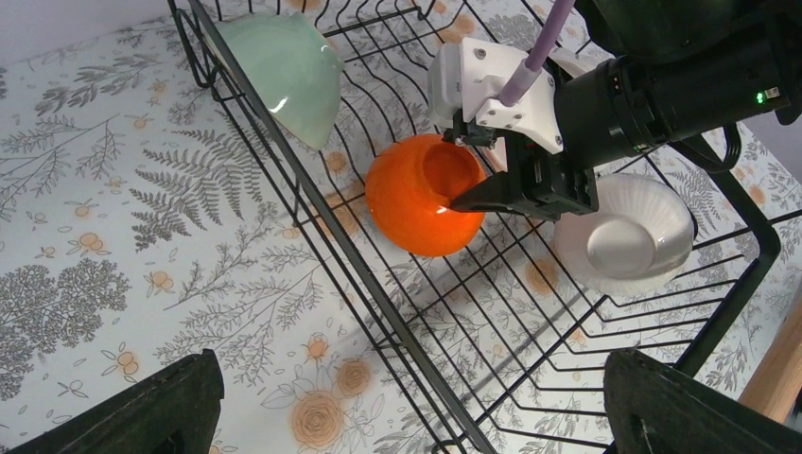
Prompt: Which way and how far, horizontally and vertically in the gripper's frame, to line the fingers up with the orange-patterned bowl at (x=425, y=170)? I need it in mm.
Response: 13 mm right, 27 mm down

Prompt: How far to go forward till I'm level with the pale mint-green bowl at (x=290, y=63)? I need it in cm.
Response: 24.0 cm

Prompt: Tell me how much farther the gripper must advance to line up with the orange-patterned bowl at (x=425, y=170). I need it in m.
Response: 0.246 m

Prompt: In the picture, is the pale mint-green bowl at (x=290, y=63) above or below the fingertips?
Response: above

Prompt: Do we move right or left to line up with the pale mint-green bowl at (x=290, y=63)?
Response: left

